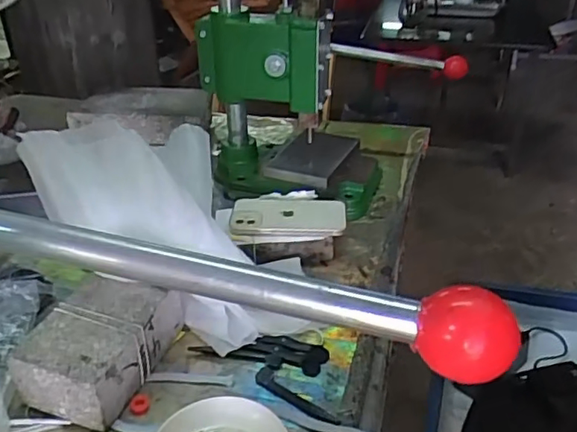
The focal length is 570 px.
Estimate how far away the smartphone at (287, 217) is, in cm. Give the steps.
Edges: (230, 218), (346, 219)
Actual size across the view ~ 15.1 cm
Apparent size = sqrt((346 - 230)**2 + (219 - 218)**2) = 116 px
Depth = focal length * actual size / apparent size = 570 * 15.1 / 116 = 74.2 cm
